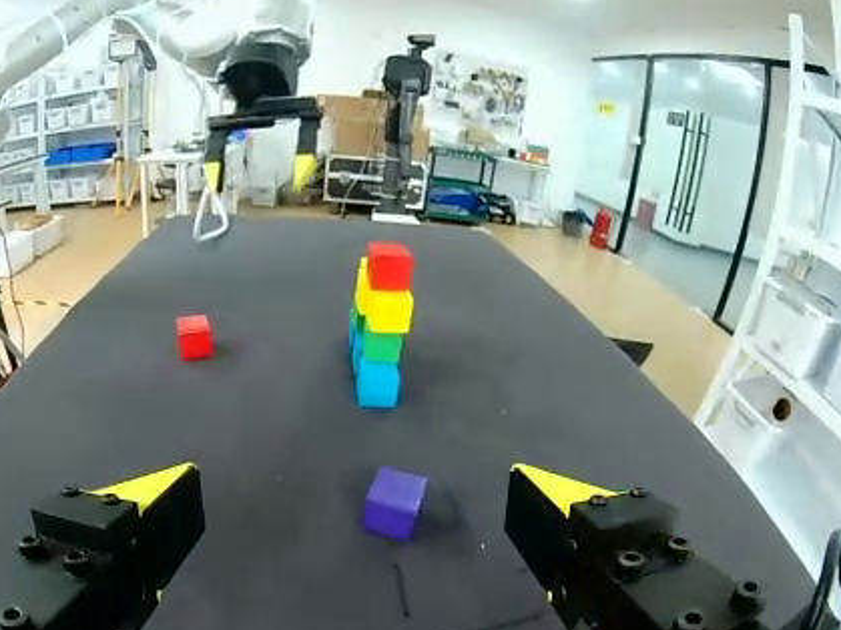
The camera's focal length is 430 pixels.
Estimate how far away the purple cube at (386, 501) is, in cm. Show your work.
Real span ≈ 2.9 cm
Endpoints: (368, 496), (419, 511)
Apparent span = √((419 - 368)² + (511 - 496)²) = 53 px
Distance from the camera = focal length × real span / apparent span = 430 × 2.9 / 53 = 23.5 cm
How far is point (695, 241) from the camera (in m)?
3.019
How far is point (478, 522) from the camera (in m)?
0.238
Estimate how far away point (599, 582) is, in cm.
6.1
